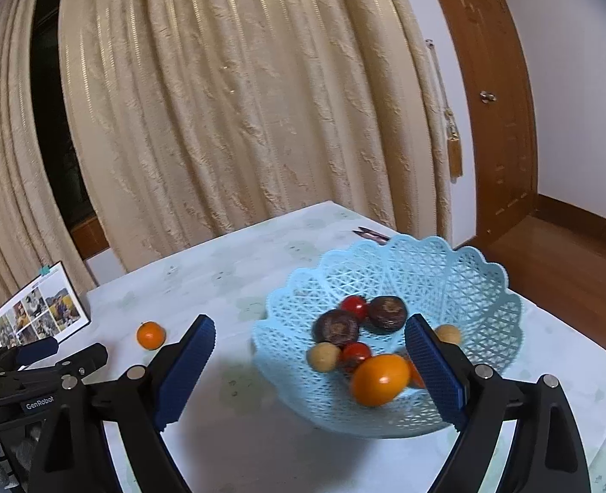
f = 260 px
Work out which of the point at (399, 423) and the point at (513, 301) is closer to the camera. Answer: The point at (399, 423) is nearer the lens.
What distance is the point at (232, 55) from the camera at? Report lengths in centimeters. Answer: That's 53.4 cm.
From this vantage point, how far off is the point at (380, 400)? Report lengths in centimeters. Answer: I'd say 15.2 cm.
Need depth of the point at (339, 341) from the camera. Report lengths in centimeters. Answer: 21.2 cm from the camera.
Which is nearer to the camera, would you say: the point at (244, 61) or the point at (400, 374)? Answer: The point at (400, 374) is closer.
